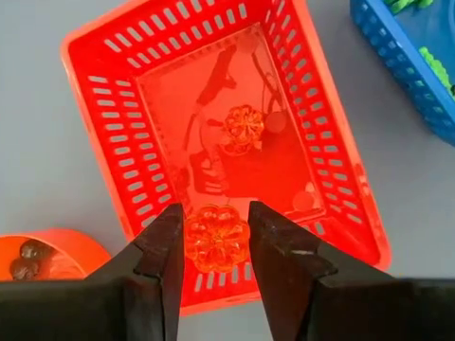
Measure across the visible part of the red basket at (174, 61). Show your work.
True span ≈ 11.3 cm
Edges: (109, 187), (340, 105)
Span in the image = sqrt((340 - 109)^2 + (187 - 105)^2) = 245 px
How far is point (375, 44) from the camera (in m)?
0.155
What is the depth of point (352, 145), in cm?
12.6
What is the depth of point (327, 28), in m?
0.174
